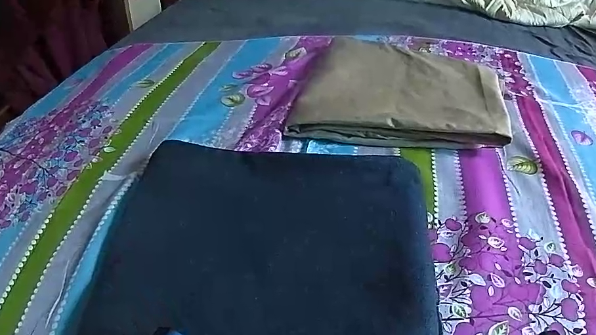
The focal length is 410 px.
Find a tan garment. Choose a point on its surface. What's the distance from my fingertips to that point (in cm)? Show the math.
Where the fingertips would meet: at (362, 326), depth ~ 12.9 cm
Tan garment: at (368, 94), depth ~ 58.7 cm
Forward = object depth - fingertip depth = 58.7 - 12.9 = 45.8 cm
Right of the fingertips ~ 1.3 cm
Down from the fingertips ~ -21.8 cm
Straight-line distance = sqrt(forward**2 + right**2 + down**2) = sqrt(45.8**2 + 1.3**2 + (-21.8)**2) = 50.7 cm
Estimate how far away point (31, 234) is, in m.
0.387
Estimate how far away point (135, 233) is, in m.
0.363
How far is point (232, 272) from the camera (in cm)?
32.8
